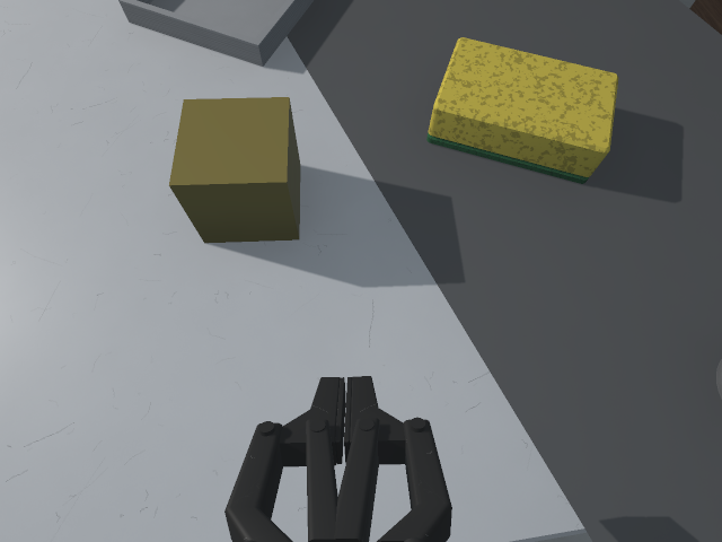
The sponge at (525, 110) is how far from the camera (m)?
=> Somewhere near 0.272 m.
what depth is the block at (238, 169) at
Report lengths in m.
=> I'd estimate 0.219 m.
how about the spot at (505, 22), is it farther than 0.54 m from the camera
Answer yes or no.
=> no
